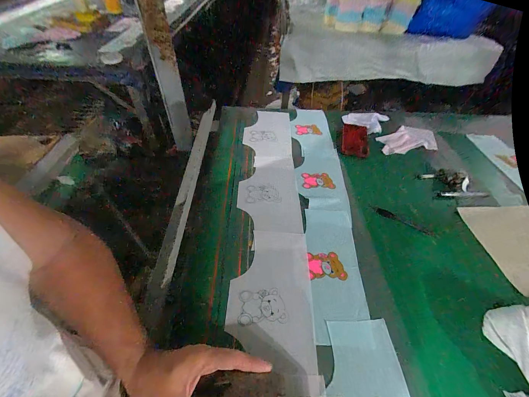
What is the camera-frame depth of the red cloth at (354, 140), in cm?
79.4
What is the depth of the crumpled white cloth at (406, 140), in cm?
80.6
